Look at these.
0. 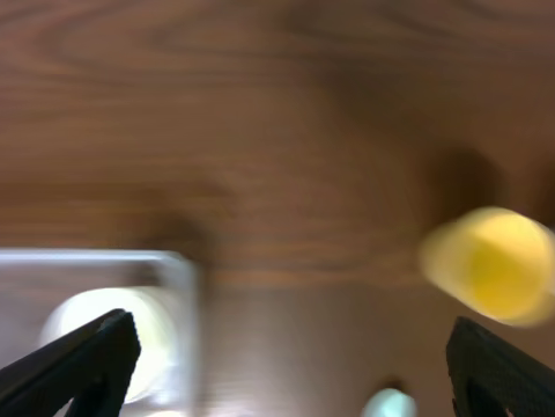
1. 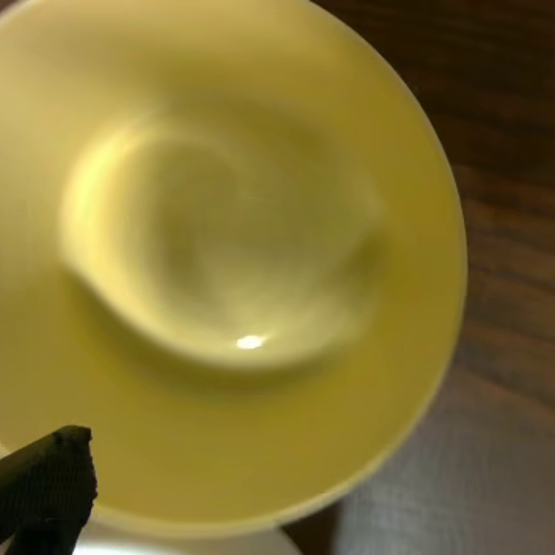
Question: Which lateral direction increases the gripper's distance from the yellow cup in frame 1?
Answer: right

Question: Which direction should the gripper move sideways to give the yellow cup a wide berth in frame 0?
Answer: left

